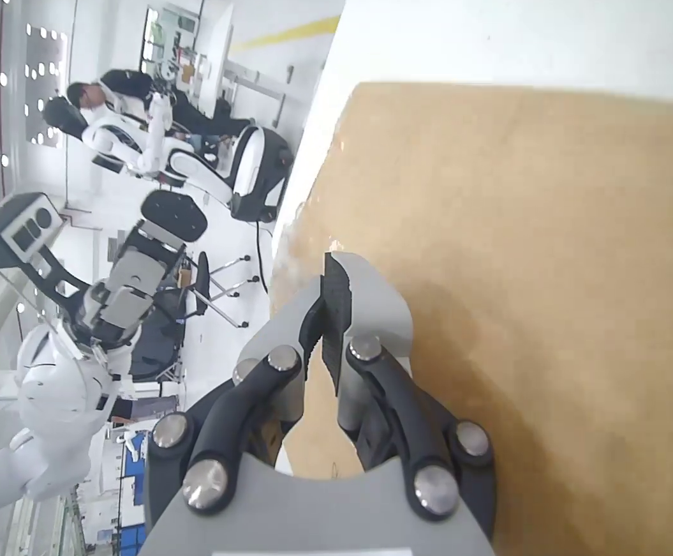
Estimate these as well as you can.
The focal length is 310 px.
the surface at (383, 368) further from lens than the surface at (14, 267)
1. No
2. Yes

1

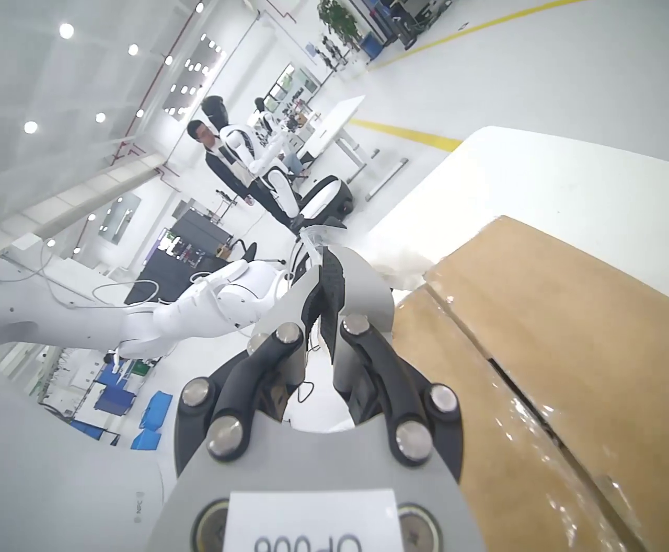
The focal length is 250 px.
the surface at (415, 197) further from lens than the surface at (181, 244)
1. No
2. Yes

1

